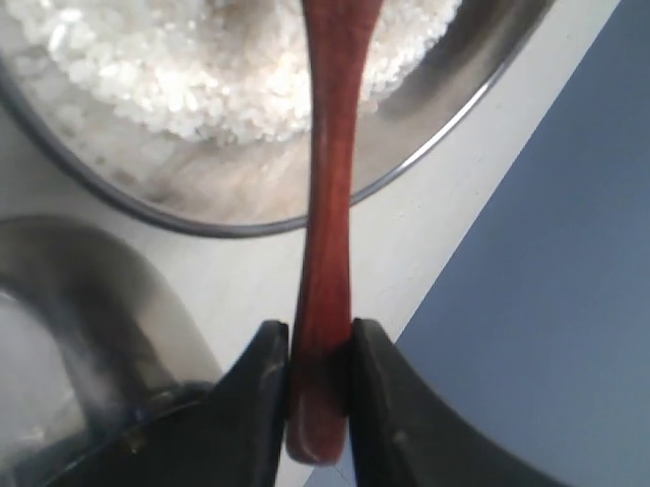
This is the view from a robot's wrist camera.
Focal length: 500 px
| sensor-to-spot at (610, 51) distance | 368 millimeters |
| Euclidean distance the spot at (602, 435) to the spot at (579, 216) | 188 millimeters |
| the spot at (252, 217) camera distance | 111 millimeters |
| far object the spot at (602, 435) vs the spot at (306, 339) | the spot at (602, 435) |
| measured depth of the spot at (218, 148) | 123 millimeters |
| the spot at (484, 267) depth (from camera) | 458 millimeters |
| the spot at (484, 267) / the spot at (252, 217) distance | 385 millimeters |
